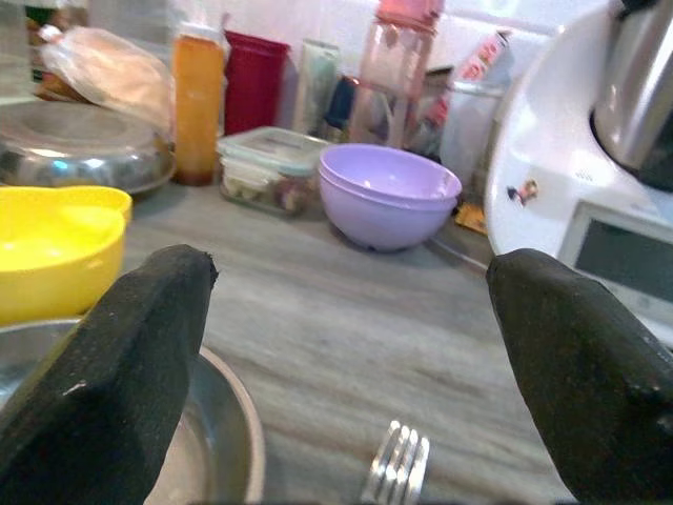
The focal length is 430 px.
real distance the spot at x=381, y=178 to the fork tines at x=399, y=463 ... 31 cm
closer: the spot at x=413, y=351 or the spot at x=200, y=236 ... the spot at x=413, y=351
the spot at x=381, y=178 z distance from camera ... 46 cm
